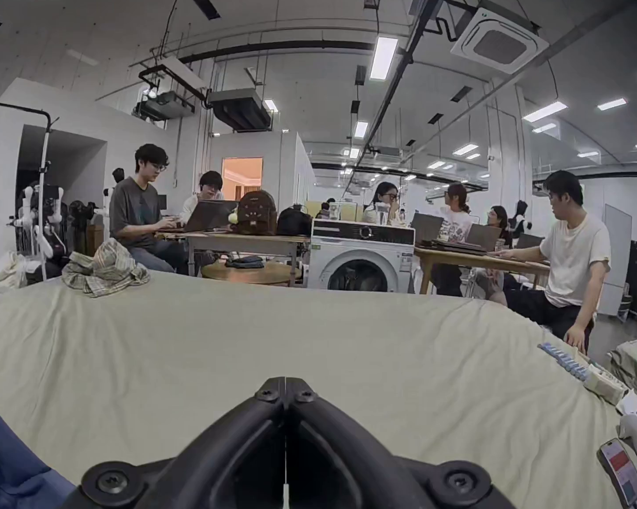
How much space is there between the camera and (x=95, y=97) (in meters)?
3.418

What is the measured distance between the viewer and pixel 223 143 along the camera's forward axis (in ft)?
18.908

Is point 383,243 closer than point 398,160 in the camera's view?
Yes

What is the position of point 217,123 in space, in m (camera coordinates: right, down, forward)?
(-2.568, -3.582, 5.773)

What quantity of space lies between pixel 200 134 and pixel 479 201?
7.460m

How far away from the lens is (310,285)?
1411mm

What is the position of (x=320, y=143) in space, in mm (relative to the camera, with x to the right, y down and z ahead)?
(134, -3369, 7202)

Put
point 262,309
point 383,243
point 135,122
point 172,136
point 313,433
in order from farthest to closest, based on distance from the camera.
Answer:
1. point 172,136
2. point 135,122
3. point 383,243
4. point 262,309
5. point 313,433

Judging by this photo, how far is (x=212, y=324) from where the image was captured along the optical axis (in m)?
0.559

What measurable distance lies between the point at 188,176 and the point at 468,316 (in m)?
6.222

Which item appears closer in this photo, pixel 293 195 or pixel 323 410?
pixel 323 410

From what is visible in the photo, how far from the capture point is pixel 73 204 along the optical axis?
2.965 m

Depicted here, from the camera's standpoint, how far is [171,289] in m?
0.779

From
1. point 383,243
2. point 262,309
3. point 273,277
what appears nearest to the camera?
point 262,309

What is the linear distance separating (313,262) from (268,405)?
51.53 inches

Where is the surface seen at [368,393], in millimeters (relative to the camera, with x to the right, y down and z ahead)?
(88, 226, 367)

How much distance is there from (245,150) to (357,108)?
336.4 cm

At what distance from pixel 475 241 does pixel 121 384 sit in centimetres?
203.2

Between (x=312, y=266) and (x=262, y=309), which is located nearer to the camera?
(x=262, y=309)

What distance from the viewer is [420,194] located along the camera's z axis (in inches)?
291.97

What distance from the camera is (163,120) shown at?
196.67 inches

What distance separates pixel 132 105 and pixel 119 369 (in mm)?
6577

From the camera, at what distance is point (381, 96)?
6.023 m
